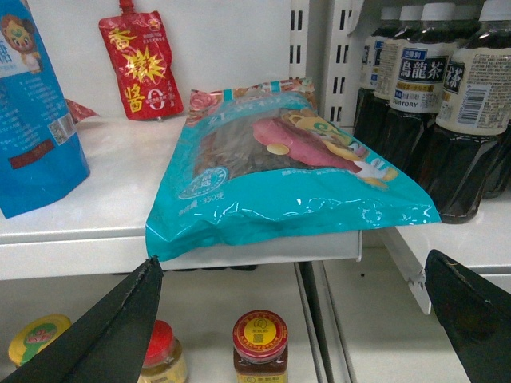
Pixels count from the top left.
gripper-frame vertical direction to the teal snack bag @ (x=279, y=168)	down
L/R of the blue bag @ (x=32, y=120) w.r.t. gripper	left
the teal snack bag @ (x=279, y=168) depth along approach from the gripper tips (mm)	151
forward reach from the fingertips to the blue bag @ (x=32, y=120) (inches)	8
